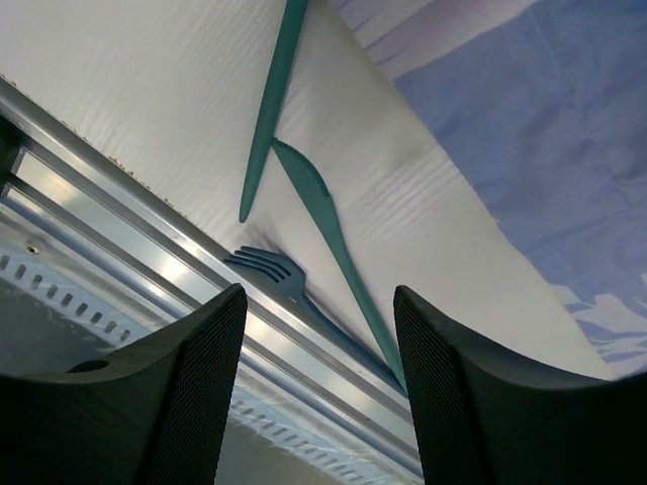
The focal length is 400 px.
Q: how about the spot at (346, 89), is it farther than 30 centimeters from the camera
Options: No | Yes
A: No
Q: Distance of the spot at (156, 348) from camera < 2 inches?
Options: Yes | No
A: No
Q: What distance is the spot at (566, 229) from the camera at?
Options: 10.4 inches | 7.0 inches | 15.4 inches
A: 7.0 inches
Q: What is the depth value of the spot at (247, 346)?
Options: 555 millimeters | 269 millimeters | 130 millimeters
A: 269 millimeters
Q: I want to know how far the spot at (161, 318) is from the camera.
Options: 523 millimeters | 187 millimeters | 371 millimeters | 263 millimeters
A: 263 millimeters
